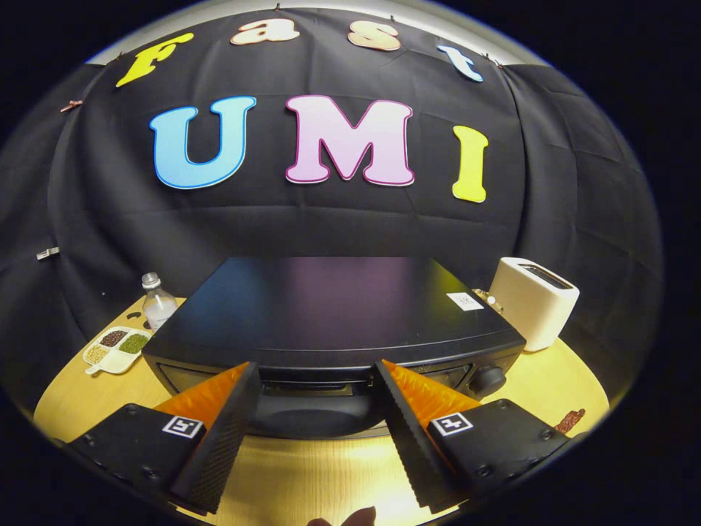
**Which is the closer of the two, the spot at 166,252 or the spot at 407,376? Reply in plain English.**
I'd say the spot at 407,376.

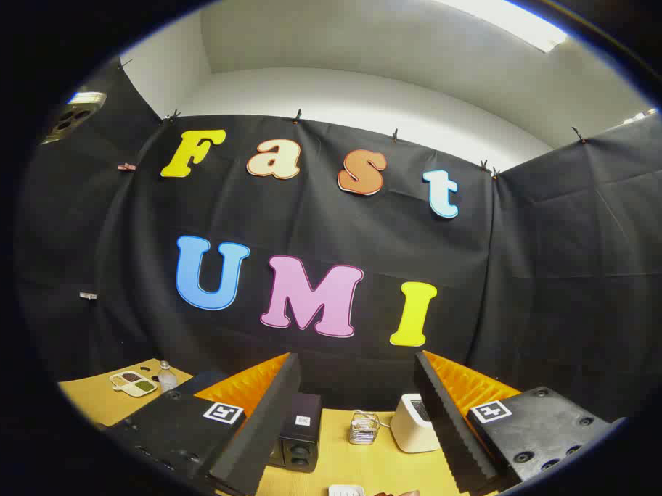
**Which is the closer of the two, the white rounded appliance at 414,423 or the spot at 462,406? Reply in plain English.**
I'd say the spot at 462,406.

